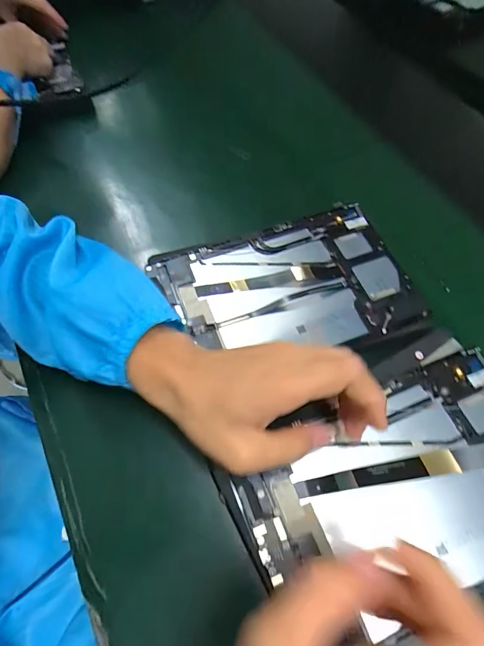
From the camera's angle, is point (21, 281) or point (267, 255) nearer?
point (21, 281)

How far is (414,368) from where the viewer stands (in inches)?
12.44

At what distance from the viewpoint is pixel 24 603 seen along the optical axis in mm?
284

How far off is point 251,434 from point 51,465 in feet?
0.606

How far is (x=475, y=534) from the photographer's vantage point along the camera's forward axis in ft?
0.854

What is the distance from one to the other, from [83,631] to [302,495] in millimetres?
218

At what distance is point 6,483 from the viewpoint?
1.136 ft

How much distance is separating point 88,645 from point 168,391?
23.2 cm

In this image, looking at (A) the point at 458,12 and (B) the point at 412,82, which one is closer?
(A) the point at 458,12

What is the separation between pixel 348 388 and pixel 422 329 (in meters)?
0.163

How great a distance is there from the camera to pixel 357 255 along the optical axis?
0.371 meters

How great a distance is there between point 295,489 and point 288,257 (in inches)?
8.43

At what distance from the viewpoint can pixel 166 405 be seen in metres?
0.256

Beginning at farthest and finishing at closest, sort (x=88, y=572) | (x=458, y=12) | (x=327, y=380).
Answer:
(x=458, y=12) > (x=88, y=572) > (x=327, y=380)

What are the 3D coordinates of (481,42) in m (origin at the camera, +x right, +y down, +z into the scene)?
(0.467, -0.546, 0.701)

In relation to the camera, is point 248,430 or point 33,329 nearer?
point 248,430

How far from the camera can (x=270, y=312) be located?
13.38 inches

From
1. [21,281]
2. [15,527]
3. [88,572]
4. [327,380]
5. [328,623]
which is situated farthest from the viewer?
[15,527]

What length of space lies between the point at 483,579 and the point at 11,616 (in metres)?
0.346

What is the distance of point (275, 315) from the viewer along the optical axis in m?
0.340

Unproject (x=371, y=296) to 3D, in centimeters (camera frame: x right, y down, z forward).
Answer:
(12.2, -2.5, 34.0)

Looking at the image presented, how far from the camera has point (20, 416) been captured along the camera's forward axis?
0.410 meters

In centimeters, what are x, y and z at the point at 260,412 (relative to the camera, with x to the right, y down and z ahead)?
(1.2, 5.6, 22.6)
